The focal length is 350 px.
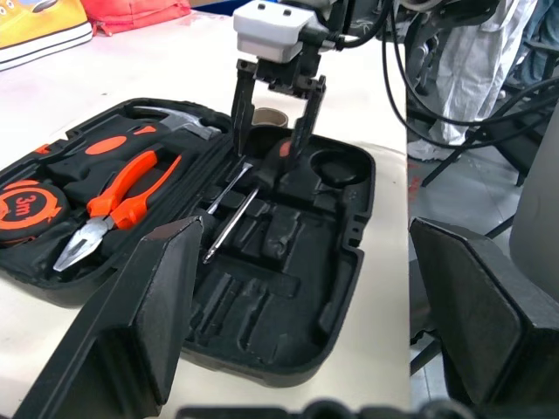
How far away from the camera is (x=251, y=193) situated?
0.274m

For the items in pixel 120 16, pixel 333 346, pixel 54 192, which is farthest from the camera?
pixel 120 16

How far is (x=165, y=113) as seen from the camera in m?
0.350

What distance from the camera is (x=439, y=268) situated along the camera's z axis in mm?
86

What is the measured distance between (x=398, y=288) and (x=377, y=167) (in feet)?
0.504

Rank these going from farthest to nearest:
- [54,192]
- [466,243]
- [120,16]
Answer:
[120,16], [54,192], [466,243]

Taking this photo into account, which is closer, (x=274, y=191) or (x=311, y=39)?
(x=311, y=39)

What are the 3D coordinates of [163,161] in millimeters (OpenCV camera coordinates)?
(-101, -44, 302)

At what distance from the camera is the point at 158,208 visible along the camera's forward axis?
0.804 feet

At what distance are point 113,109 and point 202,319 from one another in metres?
0.253

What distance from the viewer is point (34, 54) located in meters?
0.492

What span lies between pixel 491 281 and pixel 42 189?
27.9cm

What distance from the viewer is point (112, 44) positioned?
1.874ft

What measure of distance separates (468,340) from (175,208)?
211mm

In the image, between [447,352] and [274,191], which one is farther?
[274,191]

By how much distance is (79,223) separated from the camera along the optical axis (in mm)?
235

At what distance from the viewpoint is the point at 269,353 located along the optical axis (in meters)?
0.185

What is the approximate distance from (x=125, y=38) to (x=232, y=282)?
570 mm

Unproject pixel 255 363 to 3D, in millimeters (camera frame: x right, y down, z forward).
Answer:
(-12, 77, 173)

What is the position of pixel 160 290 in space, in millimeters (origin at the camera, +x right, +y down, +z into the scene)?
(-24, 16, 68)

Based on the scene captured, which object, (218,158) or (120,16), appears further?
(120,16)

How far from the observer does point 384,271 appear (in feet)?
0.829

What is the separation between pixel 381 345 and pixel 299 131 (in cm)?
17.0
